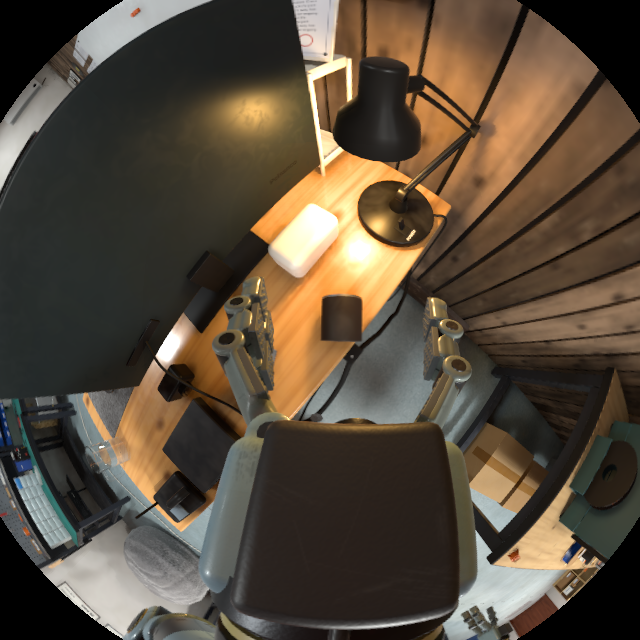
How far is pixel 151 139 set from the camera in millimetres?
137

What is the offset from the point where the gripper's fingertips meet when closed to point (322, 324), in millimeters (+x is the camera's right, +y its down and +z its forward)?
(-14, 15, 224)

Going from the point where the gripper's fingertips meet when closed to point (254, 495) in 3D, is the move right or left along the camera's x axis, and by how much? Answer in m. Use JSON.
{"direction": "left", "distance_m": 0.027}

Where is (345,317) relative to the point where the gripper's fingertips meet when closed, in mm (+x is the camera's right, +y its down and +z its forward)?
(22, 4, 203)

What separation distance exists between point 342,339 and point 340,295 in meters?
0.07

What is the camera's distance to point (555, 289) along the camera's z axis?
14.87 inches

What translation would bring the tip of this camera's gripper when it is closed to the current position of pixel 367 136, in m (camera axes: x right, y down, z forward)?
(0.034, -0.194, 0.043)

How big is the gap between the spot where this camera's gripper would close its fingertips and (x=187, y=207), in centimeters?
27.5

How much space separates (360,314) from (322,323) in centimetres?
6.4

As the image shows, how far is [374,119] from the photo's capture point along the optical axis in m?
0.17

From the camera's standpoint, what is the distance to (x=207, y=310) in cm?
44.0

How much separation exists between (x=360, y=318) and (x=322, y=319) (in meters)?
0.06

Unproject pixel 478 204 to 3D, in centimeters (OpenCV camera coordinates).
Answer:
(39.4, -28.7, 41.4)

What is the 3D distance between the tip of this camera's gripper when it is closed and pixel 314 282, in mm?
297

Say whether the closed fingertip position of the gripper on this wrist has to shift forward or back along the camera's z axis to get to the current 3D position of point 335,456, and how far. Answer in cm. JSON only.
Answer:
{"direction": "back", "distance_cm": 11.5}

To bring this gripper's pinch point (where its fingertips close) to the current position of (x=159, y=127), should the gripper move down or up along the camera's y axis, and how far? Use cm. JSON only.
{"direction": "up", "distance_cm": 19.7}

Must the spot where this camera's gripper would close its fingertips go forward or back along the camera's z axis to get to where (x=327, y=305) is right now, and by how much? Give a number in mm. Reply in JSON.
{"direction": "forward", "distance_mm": 216}

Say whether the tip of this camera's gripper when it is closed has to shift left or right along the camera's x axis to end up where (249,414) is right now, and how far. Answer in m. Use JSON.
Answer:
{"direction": "left", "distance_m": 0.041}

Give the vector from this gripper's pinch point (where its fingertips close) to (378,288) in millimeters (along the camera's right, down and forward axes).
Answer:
(94, -53, 275)

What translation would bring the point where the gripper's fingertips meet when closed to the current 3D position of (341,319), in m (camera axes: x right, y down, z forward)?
(0.015, 0.007, 0.202)
